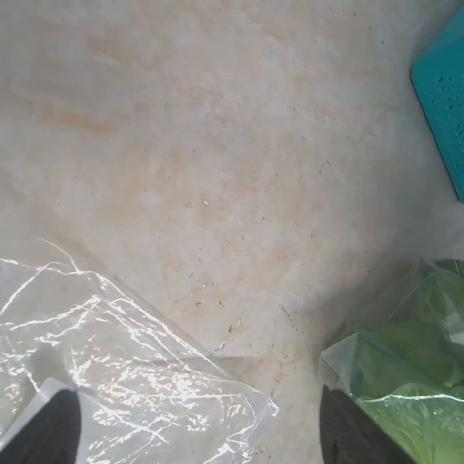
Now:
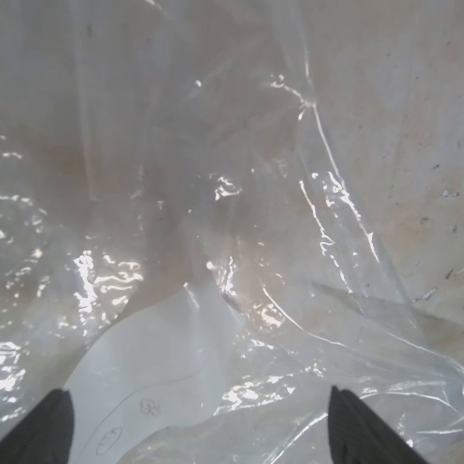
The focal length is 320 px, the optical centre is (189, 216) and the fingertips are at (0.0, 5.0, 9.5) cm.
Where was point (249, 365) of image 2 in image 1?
[112, 429]
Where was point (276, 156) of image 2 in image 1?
[87, 301]
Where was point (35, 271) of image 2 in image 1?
out of view
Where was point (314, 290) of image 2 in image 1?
[141, 366]
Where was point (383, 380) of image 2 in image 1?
[209, 409]
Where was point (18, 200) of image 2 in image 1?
out of view
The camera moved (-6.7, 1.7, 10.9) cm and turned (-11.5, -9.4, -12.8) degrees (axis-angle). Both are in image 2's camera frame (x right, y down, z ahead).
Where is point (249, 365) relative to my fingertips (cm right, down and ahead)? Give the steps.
In image 1: (112, 429)
Lens distortion: small
Without the rotation = (112, 429) rotated by (11.5, 9.4, 12.8) degrees = (138, 328)
Disparity in x = 138 - 249 = -111 px
Pixels from centre = 138 - 189 = -51 px
Depth = (focal length * move right - pixels from centre * move ahead) / disparity = (320 * (-6.7) - (-51) * 10.9) / (-111) = (-2144 - (-555.9)) / (-111) = -1588.1 / (-111) = 14.3 cm
Right of the camera: about 2.7 cm
Down from the camera: about 6.2 cm
Offset = (right, down, depth) - fingertips = (2.7, 6.2, 14.3) - (0.0, 5.0, 9.5) = (2.7, 1.2, 4.8) cm
If I closed now, would that point be between the fingertips? no
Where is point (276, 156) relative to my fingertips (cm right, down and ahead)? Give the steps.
In image 1: (87, 301)
Lens distortion: small
Without the rotation = (87, 301) rotated by (11.5, 9.4, 12.8) degrees = (136, 216)
Disparity in x = 136 - 276 = -140 px
Pixels from centre = 136 - 189 = -53 px
Depth = (focal length * move right - pixels from centre * move ahead) / disparity = (320 * (-6.7) - (-53) * 10.9) / (-140) = (-2144 - (-577.7)) / (-140) = -1566.3 / (-140) = 11.2 cm
Right of the camera = (x - centre x) * depth / focal length = (276 - 189) * 11.2 / 320 = 3.0 cm
Down from the camera = (y - centre y) * depth / focal length = (156 - 216) * 11.2 / 320 = -2.1 cm
Offset = (right, down, depth) - fingertips = (3.0, -2.1, 11.2) - (0.0, 5.0, 9.5) = (3.0, -7.1, 1.7) cm
If I closed now, would that point be between the fingertips? no
